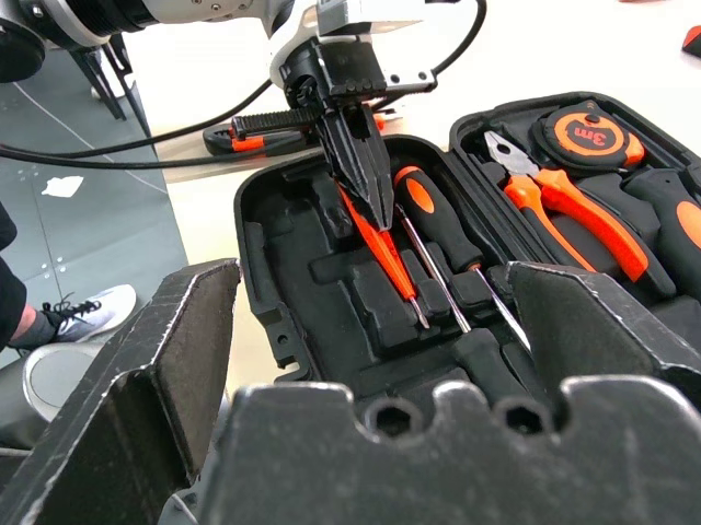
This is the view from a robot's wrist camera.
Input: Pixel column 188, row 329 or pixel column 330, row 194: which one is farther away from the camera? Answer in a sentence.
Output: Of pixel column 188, row 329 and pixel column 330, row 194, the one sitting further away is pixel column 330, row 194.
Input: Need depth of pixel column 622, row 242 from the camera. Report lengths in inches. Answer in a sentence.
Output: Relative to the camera, pixel column 622, row 242 sits at a depth of 9.4 inches.
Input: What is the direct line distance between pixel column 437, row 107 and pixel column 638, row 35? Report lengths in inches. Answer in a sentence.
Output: The segment joining pixel column 437, row 107 and pixel column 638, row 35 has a length of 9.4 inches.
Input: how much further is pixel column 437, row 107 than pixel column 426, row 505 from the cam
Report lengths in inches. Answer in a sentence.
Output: From the camera, pixel column 437, row 107 is more distant than pixel column 426, row 505 by 12.4 inches.
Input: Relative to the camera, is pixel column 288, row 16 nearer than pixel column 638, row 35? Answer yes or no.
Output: Yes
